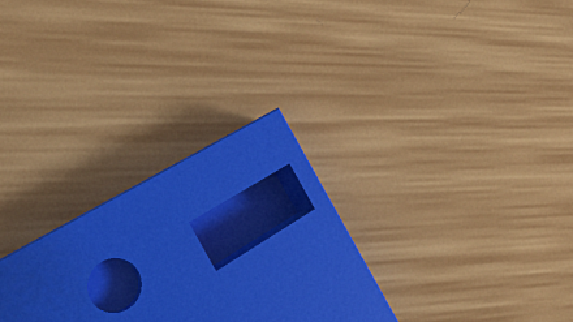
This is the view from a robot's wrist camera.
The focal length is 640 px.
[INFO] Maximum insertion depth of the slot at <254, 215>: 1.1 cm
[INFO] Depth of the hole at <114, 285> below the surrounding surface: 0.5 cm
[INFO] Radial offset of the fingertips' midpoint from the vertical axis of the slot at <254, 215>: 2.8 cm
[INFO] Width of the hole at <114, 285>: 1.2 cm
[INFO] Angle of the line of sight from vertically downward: 24°
